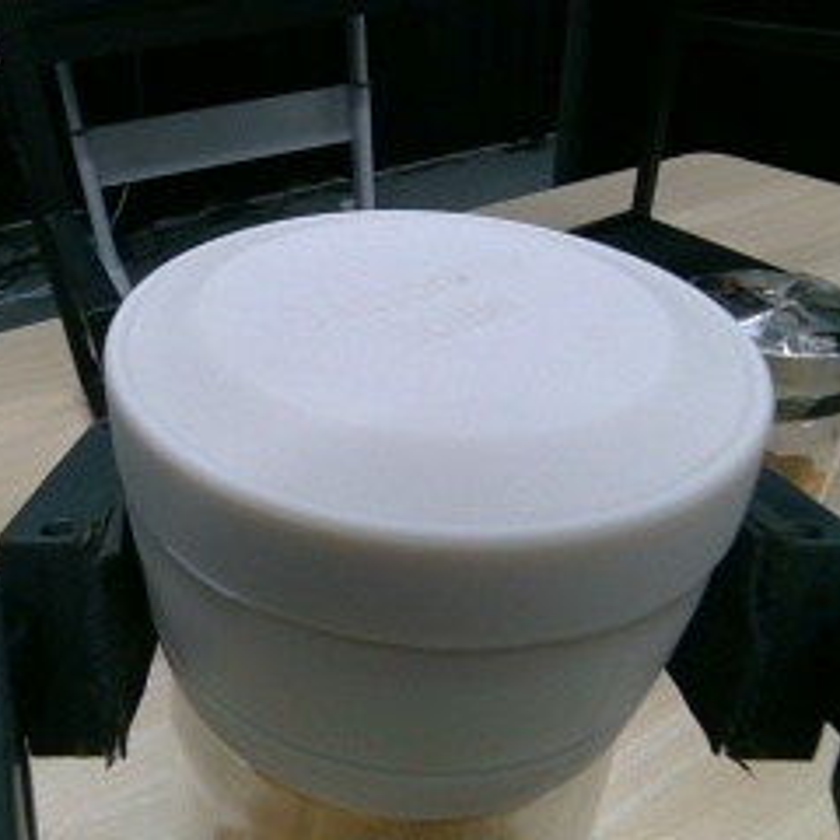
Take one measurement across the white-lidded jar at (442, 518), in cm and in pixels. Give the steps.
Actual size ≈ 4.8 cm
Opposite edges: (116, 437), (700, 583)
Size in pixels = √((700 - 116)² + (583 - 437)²) = 602 px
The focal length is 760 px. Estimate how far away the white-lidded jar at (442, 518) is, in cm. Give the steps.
Distance = focal length · actual size / size in pixels = 760 · 4.8 / 602 = 6.1 cm
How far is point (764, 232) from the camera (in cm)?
52.3
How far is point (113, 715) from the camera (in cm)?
7.5
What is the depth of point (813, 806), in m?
0.211
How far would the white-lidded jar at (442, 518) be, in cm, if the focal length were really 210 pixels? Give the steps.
Distance = focal length · actual size / size in pixels = 210 · 4.8 / 602 = 1.7 cm
